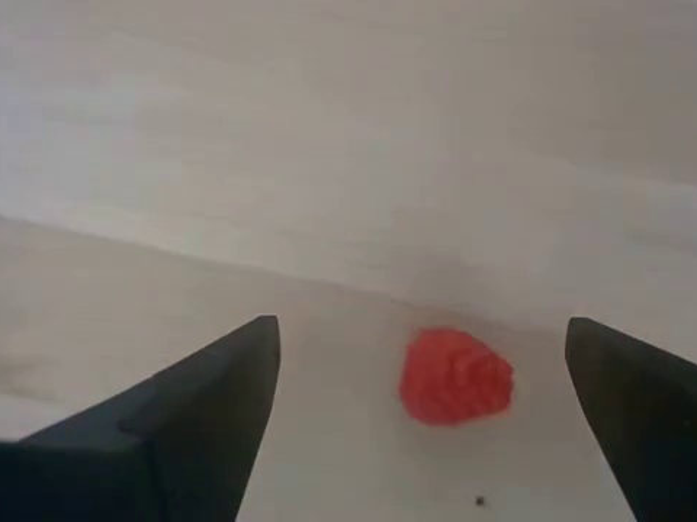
deeper of the spot at (113,239) and the bumpy red berry at pixel (456,376) = The spot at (113,239).
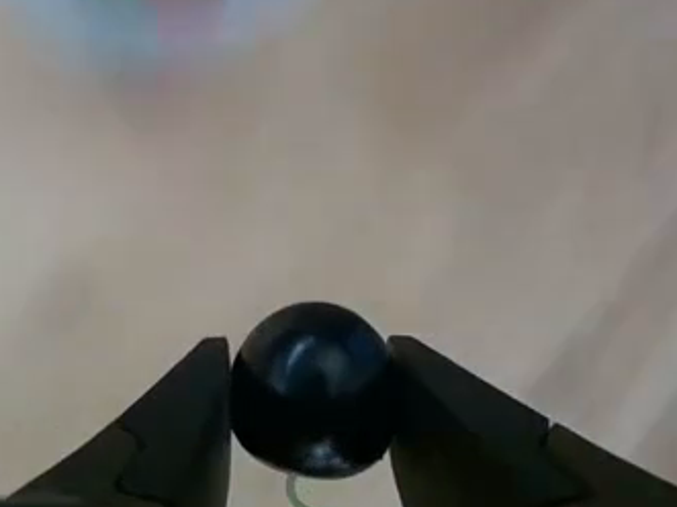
deeper of the spot at (336,84) and the spot at (25,309) = The spot at (336,84).
